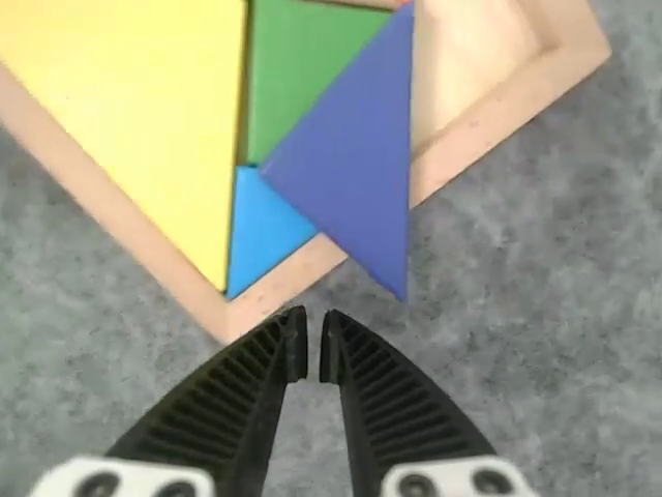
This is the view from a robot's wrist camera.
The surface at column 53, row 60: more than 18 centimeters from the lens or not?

no

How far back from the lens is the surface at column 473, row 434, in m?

0.085 meters

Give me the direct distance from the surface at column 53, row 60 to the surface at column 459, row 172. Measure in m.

0.102 meters

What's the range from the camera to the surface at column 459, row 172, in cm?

12.3 centimeters

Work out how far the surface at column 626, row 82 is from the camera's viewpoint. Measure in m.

0.127 meters

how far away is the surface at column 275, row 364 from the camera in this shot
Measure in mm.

106 millimeters

